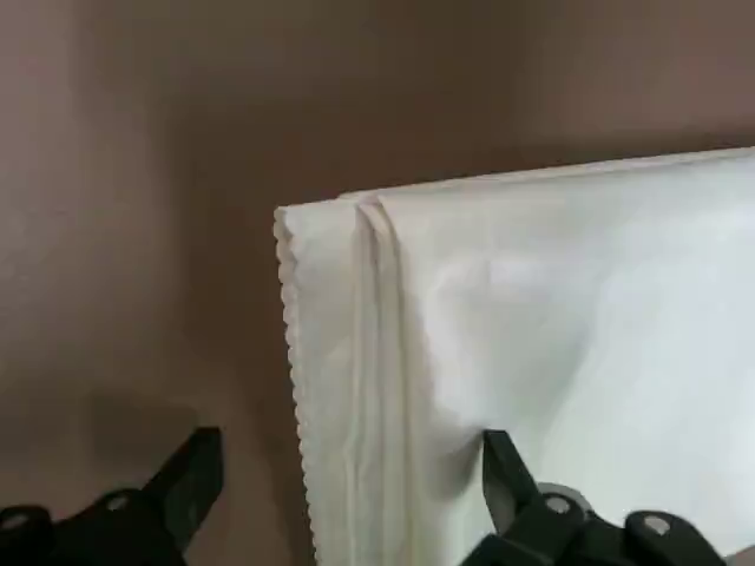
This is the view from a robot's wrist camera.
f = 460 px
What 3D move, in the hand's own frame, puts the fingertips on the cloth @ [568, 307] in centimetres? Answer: The cloth @ [568, 307] is 7.1 centimeters to the right, 4.5 centimeters up and 0.3 centimeters forward.
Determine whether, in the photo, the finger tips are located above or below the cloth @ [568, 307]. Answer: In the photo, the finger tips are below the cloth @ [568, 307].
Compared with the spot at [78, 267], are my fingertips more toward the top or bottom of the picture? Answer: The fingertips are closer to the bottom edge than the spot at [78, 267].
